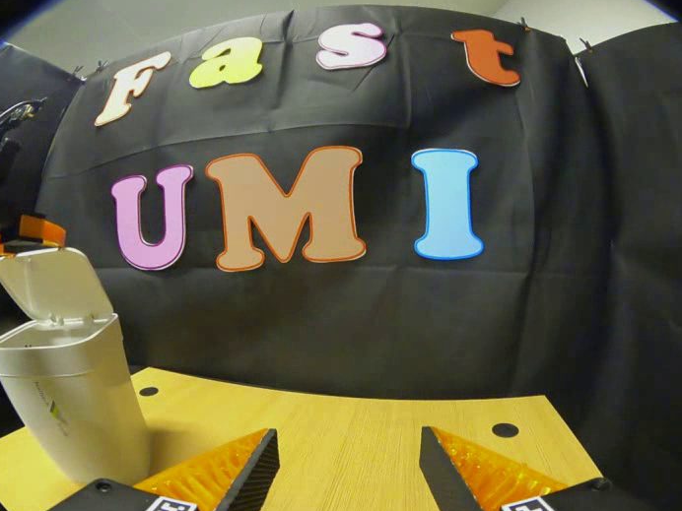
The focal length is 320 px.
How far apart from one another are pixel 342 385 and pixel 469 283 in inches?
16.34

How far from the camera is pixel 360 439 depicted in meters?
0.493

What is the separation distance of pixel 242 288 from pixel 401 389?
0.479 metres

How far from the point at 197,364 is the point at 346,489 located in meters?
0.597

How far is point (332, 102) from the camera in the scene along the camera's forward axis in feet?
2.393

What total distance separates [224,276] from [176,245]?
0.536 feet

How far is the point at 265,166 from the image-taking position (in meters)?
0.744

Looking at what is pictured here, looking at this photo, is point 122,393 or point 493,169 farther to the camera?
point 493,169

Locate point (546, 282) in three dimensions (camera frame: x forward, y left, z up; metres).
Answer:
(0.672, -0.495, -0.048)

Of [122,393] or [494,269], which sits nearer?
[122,393]

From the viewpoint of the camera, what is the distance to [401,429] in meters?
0.520

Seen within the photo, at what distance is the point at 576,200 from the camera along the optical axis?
66.2 centimetres

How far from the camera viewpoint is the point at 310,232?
2.409 ft

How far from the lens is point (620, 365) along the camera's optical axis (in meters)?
0.567

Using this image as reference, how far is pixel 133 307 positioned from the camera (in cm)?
79.2

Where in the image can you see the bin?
[69,405]

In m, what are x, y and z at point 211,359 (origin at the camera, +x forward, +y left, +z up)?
(0.775, 0.350, -0.301)
